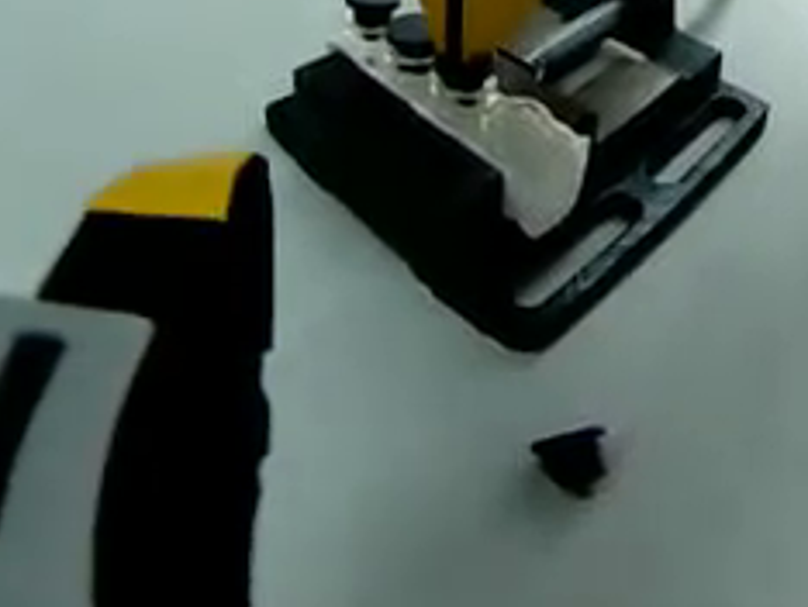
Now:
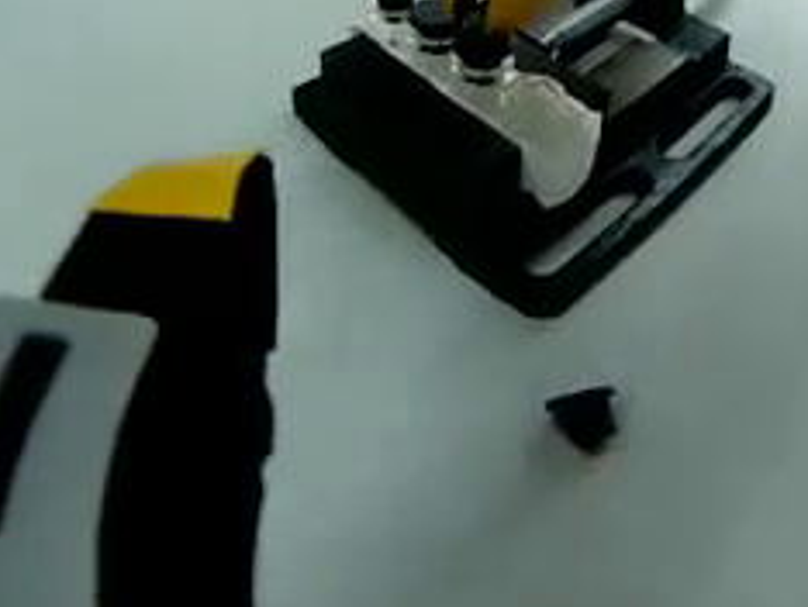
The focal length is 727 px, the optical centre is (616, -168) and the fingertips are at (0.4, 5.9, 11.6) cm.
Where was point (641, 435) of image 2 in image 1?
[632, 475]
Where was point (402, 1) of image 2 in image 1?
[379, 17]
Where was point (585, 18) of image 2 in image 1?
[571, 36]
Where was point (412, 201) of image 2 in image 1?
[391, 230]
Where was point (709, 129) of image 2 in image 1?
[701, 151]
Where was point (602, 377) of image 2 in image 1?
[591, 417]
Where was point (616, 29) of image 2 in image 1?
[604, 47]
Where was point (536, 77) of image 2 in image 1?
[520, 99]
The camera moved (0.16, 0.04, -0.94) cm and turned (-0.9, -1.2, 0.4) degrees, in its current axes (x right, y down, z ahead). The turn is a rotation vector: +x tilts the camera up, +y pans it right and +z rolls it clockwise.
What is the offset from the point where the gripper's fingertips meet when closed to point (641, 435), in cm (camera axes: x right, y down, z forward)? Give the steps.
In image 1: (632, 475)
Lens distortion: too large to triangulate
Depth ≈ 14.6 cm
Right of the camera ≈ 0.7 cm
Down from the camera ≈ 16.3 cm
From the fingertips = (right, down, depth) − fingertips = (0.7, 16.3, 14.6) − (0.4, 5.9, 11.6) = (0.3, 10.4, 3.0) cm
Would closing now pinch that exact spot? no
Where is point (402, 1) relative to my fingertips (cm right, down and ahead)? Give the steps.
In image 1: (379, 17)
Lens distortion: too large to triangulate
Depth ≈ 23.7 cm
Right of the camera ≈ -7.3 cm
Down from the camera ≈ 5.8 cm
From the fingertips = (right, down, depth) − fingertips = (-7.3, 5.8, 23.7) − (0.4, 5.9, 11.6) = (-7.7, -0.1, 12.1) cm
Would closing now pinch that exact spot? no
